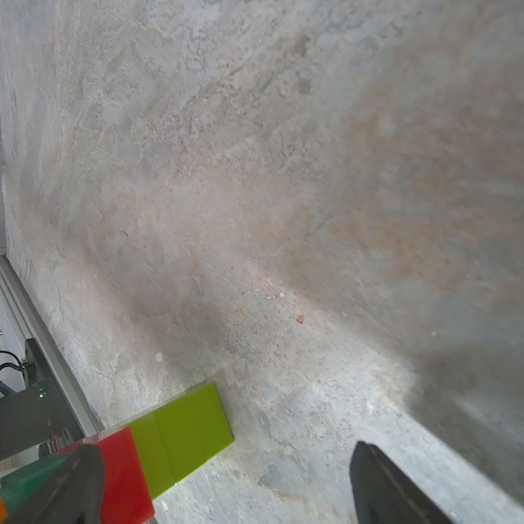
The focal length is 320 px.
The axial distance from the jaws to the lime-green block at (144, 427) is 3.9 centimeters.
The axial distance from the jaws to the lime brick at (185, 451) is 4.1 centimeters.
Lining my fingers up with the lime brick at (185, 451) takes a sideways move of 1.9 centimeters to the left.
The arm's lateral step to align the jaws with the lime-green block at (144, 427) is 3.7 centimeters to the left.
